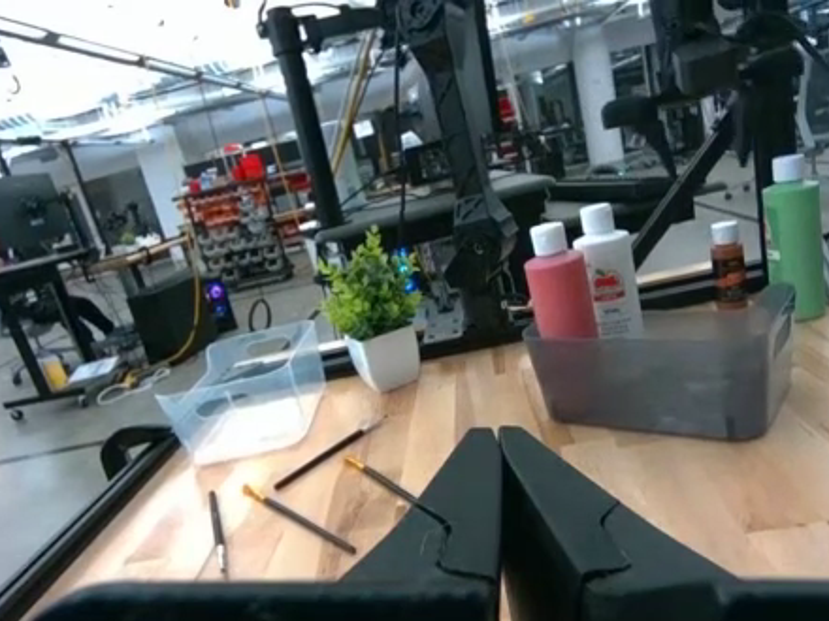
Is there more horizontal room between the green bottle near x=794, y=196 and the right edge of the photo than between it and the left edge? no
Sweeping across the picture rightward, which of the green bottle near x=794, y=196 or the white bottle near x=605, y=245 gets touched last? the green bottle
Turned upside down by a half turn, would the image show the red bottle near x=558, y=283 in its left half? yes
